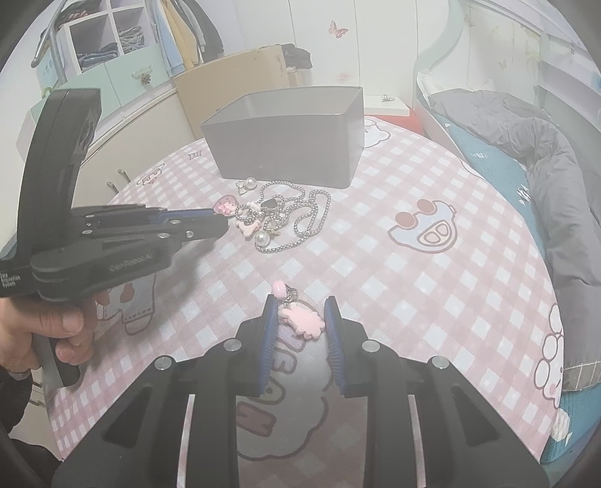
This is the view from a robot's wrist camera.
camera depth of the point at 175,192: 9.6in
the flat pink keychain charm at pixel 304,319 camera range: 4.9in
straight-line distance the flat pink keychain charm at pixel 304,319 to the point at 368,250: 2.5in
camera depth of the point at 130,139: 24.5in
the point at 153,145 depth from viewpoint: 29.6in
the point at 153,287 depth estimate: 6.3in
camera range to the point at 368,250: 6.0in
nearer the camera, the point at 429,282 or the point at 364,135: The point at 429,282
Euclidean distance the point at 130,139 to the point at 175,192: 27.4in
